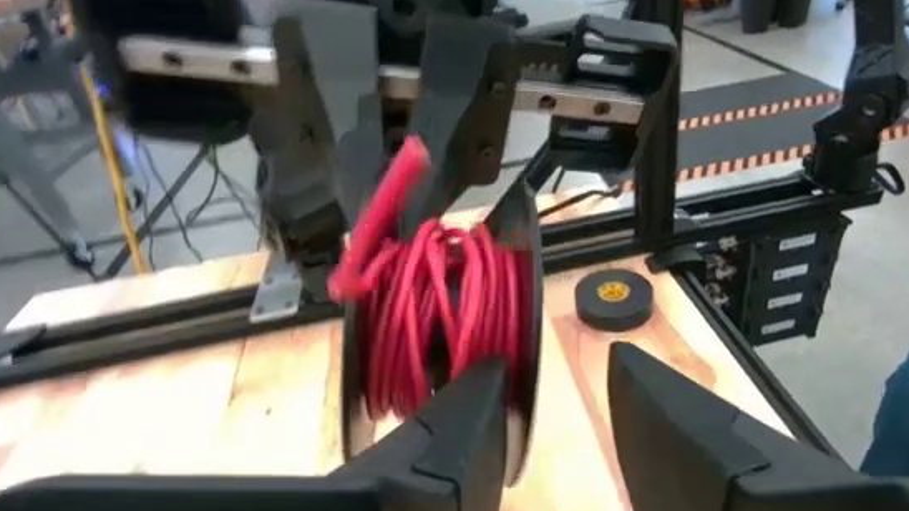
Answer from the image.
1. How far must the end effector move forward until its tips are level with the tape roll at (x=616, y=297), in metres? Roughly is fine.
0.40 metres
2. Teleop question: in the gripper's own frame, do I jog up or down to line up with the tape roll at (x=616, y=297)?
down
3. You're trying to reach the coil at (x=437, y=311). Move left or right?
left
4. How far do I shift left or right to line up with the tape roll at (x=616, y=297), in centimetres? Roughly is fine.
9 centimetres to the right
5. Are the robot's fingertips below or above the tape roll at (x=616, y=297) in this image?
below
